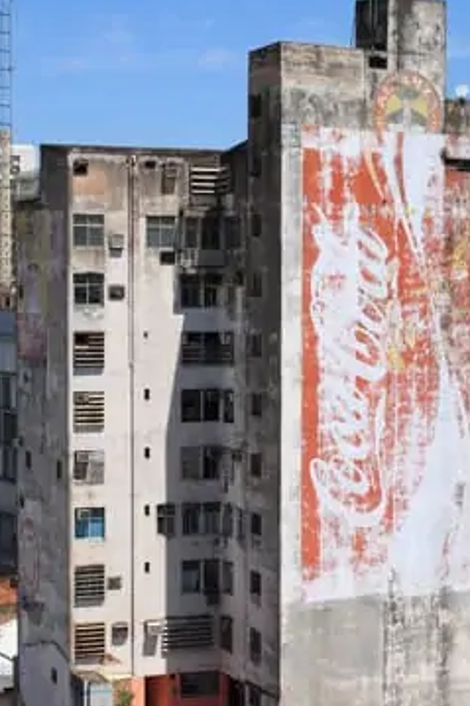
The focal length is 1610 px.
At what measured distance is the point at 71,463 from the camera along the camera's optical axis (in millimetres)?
50921

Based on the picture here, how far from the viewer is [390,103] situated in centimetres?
5057

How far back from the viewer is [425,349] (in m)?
51.7

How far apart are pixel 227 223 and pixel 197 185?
64.9 inches

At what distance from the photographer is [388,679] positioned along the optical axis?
50953 millimetres

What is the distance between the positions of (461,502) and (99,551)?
1193 centimetres

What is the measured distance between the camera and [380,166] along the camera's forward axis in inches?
1984

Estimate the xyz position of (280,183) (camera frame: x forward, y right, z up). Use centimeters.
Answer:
(4881, 137, 512)

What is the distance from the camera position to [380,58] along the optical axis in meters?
50.5

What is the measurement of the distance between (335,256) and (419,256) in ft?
10.9

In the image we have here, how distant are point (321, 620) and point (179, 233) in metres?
13.2

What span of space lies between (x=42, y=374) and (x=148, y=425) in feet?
13.1

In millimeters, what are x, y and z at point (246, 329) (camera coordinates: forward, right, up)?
(51313, 378, 752)

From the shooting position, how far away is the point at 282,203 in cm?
4876

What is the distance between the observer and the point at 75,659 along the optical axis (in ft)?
168

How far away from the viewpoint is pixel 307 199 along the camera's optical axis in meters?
49.1

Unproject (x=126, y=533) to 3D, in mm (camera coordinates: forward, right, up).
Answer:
(51888, -3491, -5840)

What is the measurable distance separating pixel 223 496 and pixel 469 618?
29.9 feet
